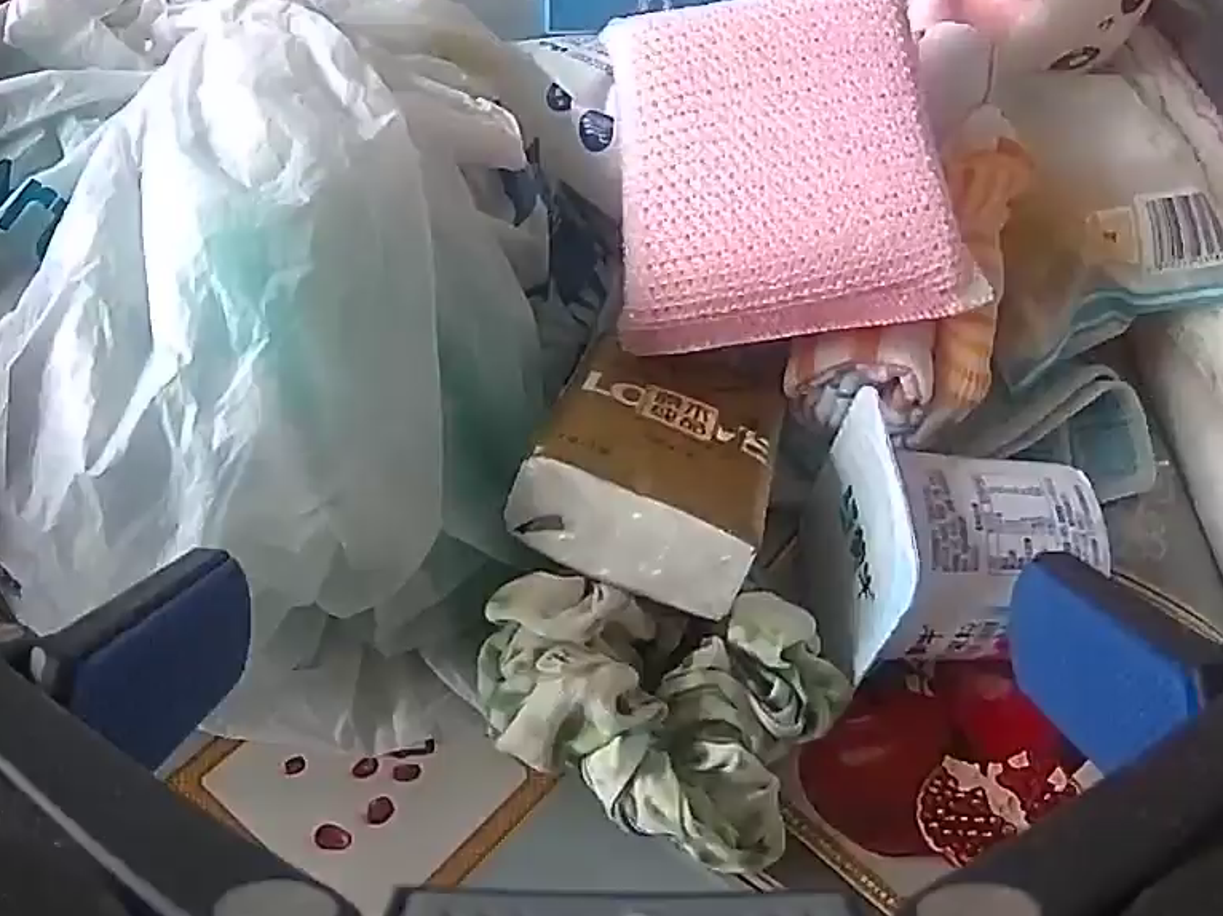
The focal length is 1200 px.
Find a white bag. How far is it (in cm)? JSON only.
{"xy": [197, 302], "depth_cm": 23.9}
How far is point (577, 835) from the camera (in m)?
0.260
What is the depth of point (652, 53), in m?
0.340
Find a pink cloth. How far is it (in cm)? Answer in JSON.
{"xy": [779, 166], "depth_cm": 31.6}
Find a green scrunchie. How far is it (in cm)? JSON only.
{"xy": [676, 701], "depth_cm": 26.0}
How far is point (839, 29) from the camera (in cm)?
33.1
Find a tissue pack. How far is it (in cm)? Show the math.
Location: (660, 477)
Edges: (549, 422), (770, 499)
Size in the image = sqrt((770 - 549)^2 + (499 - 422)^2) = 234 px
Real size: about 5.5 cm
Distance from the camera = focal length * real size / size in the image = 1200 * 5.5 / 234 = 28.2 cm
